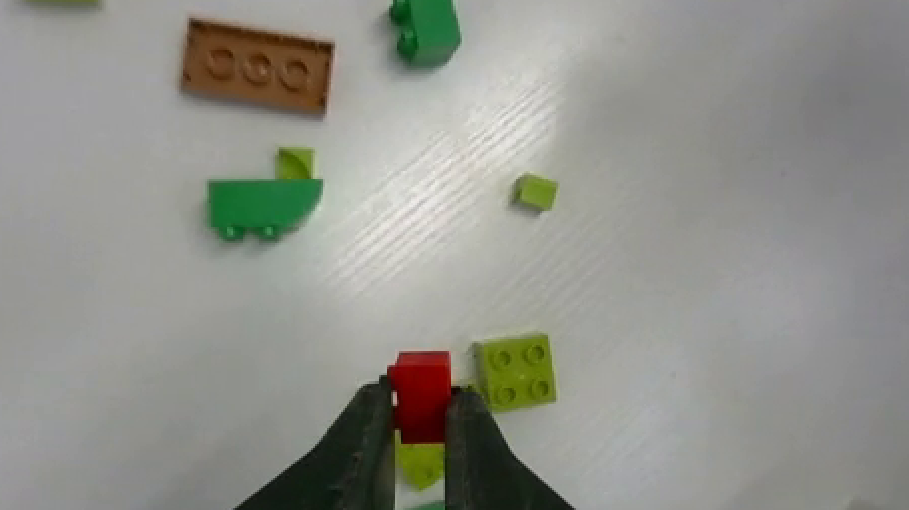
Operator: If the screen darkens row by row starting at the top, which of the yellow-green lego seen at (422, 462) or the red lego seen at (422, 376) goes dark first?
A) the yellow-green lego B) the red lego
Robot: B)
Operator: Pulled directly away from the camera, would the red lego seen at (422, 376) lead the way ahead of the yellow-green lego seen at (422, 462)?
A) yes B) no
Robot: B)
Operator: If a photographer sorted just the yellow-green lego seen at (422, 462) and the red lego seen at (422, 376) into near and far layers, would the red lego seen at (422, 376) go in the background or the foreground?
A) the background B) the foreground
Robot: B)
